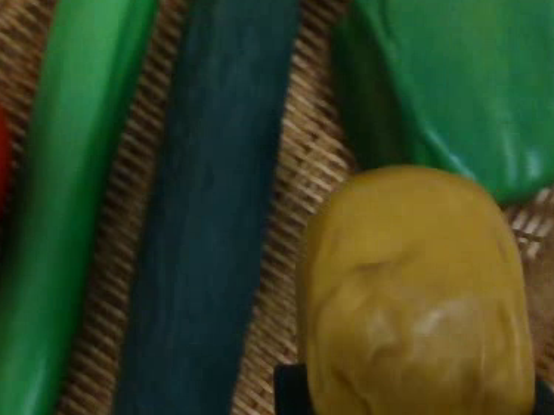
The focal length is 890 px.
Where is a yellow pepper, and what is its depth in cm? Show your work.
Location: (415, 346)
Endpoints: (308, 367), (530, 350)
Span in the image = sqrt((530 - 308)**2 + (367 - 350)**2) = 223 px
True span ~ 4.2 cm
Distance from the camera = focal length * true span / span in the image = 890 * 4.2 / 223 = 16.8 cm
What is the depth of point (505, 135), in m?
0.27
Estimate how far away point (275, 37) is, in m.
0.28
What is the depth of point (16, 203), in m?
0.28
